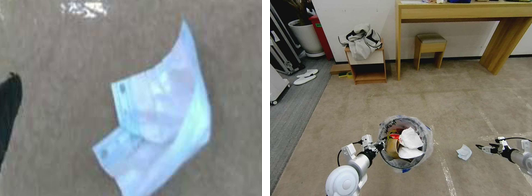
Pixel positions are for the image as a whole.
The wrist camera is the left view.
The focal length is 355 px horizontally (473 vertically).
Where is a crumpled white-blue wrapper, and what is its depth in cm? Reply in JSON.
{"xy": [160, 119], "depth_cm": 32.0}
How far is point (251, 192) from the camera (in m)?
0.315
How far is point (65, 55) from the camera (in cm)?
35.1
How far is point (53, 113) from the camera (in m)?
0.342
